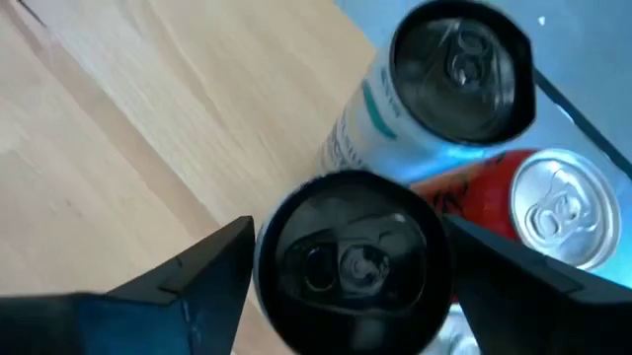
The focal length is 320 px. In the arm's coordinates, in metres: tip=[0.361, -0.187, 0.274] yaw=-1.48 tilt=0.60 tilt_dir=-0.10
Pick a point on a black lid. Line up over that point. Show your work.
Black lid: pixel (354, 267)
Going straight down, the gripper lands at: (347, 232)
Gap right in the picture: about -0.003 m
Gap up in the picture: about -0.011 m
Picture right, in the arm's axes = (cos(yaw), sin(yaw)) = (cos(-1.48), sin(-1.48)) = (0.091, -0.996)
Picture up, in the arm's axes = (-sin(yaw), cos(yaw)) = (0.996, 0.091)
Move = gap right * picture right + gap up * picture up = -0.003 * (0.091, -0.996) + (-0.011) * (0.996, 0.091) = (-0.011, 0.002) m
Goal = tip + move = (0.361, -0.187) + (-0.011, 0.002) = (0.350, -0.185) m
Distance to move = sqrt((-0.011)^2 + 0.002^2) = 0.011 m
Lined up before the move (within 0.02 m)? 0.011 < 0.02, so yes
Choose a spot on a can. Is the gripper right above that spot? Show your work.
Can: pixel (441, 104)
Going straight down, the gripper lands at: (347, 232)
Gap right in the picture: about 0.026 m
Gap up in the picture: about 0.038 m
Picture right, in the arm's axes = (cos(yaw), sin(yaw)) = (cos(-1.48), sin(-1.48)) = (0.091, -0.996)
Picture up, in the arm's axes = (-sin(yaw), cos(yaw)) = (0.996, 0.091)
Move = gap right * picture right + gap up * picture up = 0.026 * (0.091, -0.996) + 0.038 * (0.996, 0.091) = (0.040, -0.022) m
Goal = tip + move = (0.361, -0.187) + (0.040, -0.022) = (0.401, -0.209) m
Distance to move = sqrt(0.040^2 + (-0.022)^2) = 0.046 m
Lined up (within 0.02 m)? 0.046 >= 0.02, so no
